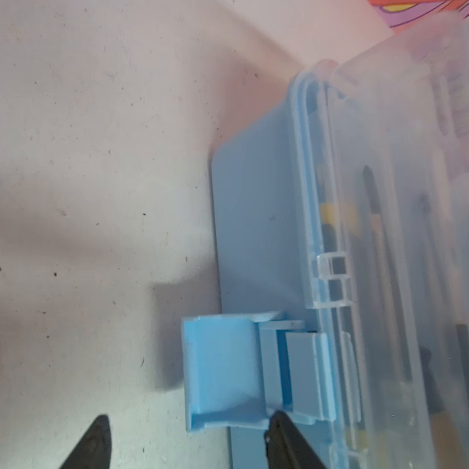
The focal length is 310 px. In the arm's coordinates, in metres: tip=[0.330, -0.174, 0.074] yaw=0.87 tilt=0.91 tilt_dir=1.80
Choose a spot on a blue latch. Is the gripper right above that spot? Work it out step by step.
Blue latch: at (258, 366)
Going straight down, the gripper lands at: (100, 401)
Offset right in the image ≈ 0.062 m
Offset up in the image ≈ 0.014 m
Image right, in the arm's axes = (cos(yaw), sin(yaw)) = (cos(0.87), sin(0.87)) = (0.645, 0.764)
Image up, in the arm's axes = (-sin(yaw), cos(yaw)) = (-0.764, 0.645)
Move = offset right × image right + offset up × image up = 0.062 × (0.645, 0.764) + 0.014 × (-0.764, 0.645) = (0.029, 0.056) m
Goal = tip + move = (0.330, -0.174) + (0.029, 0.056) = (0.359, -0.118) m
Length of the move = √(0.029² + 0.056²) = 0.063 m
Lined up (within 0.02 m)? 0.063 ≥ 0.02, so no
